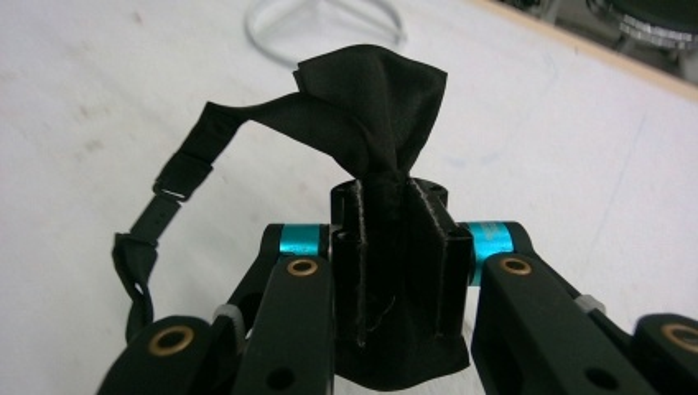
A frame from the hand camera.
How much distance separates the camera from the strap at (374, 99)? -> Close to 11.0 centimeters.
What depth would a depth sensor at the camera report for the surface at (614, 223)? -> Approximately 21.3 centimeters.
Quick sanity check: the surface at (651, 242) more than 40 centimeters out from the camera? Return a boolean. -> false
does the surface at (690, 181) exceed 10 centimeters in distance from the camera
Return a boolean. -> true
what depth is the surface at (458, 28) at -> The surface at (458, 28) sits about 32.8 centimeters away.
